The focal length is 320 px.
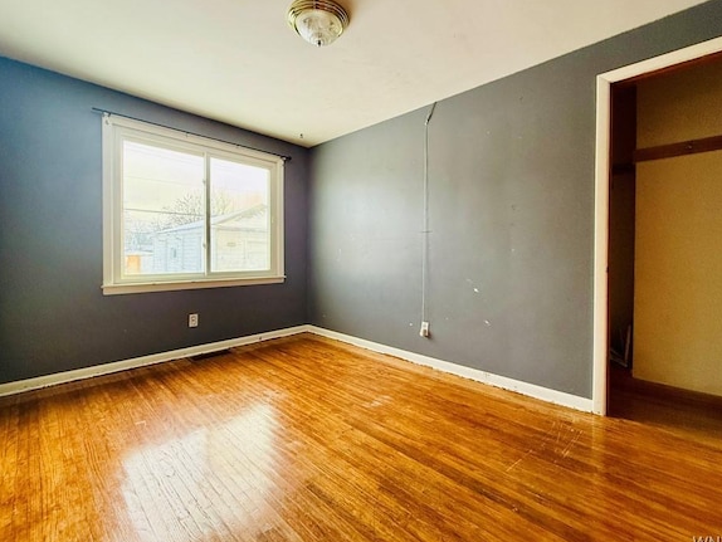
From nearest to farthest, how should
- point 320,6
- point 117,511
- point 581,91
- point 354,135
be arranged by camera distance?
point 117,511 < point 320,6 < point 581,91 < point 354,135

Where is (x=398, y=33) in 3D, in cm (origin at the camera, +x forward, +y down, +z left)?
(196, -151, -24)

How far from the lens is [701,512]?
1300 millimetres

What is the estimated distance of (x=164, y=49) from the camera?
2188 mm

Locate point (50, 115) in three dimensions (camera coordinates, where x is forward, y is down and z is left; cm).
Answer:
(255, -123, 241)

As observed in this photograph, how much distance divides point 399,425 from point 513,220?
1718 mm

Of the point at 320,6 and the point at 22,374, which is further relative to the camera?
the point at 22,374

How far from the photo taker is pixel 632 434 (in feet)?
6.13

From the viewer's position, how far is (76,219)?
2.70 m

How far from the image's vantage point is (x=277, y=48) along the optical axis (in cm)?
214

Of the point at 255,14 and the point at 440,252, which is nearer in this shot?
the point at 255,14

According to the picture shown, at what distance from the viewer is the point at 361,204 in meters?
3.67

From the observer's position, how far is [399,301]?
3326 millimetres

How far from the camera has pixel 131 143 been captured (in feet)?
9.71

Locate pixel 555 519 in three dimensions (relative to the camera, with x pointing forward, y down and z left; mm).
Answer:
(1285, 984, -775)

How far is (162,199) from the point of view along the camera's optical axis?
3160mm

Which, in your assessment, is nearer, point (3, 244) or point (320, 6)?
point (320, 6)

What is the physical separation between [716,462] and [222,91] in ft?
13.5

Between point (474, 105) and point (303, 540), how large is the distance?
3041 mm

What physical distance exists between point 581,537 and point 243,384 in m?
2.32

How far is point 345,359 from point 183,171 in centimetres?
252

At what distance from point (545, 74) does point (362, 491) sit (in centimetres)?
287

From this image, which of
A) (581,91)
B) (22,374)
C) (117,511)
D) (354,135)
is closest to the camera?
(117,511)
